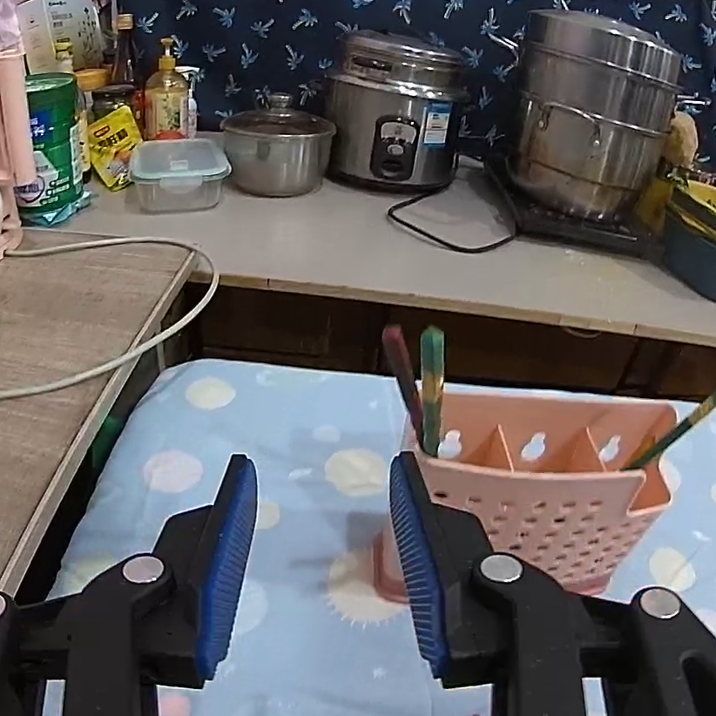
Pulling the pink perforated utensil holder near (510, 483) toward the side edge of the photo it's closest to: right or left?
(A) left (B) right
(B)
To drag the pink perforated utensil holder near (510, 483) toward the centre of the photo, which way should it be pulled, left or right?
(A) right (B) left
(B)
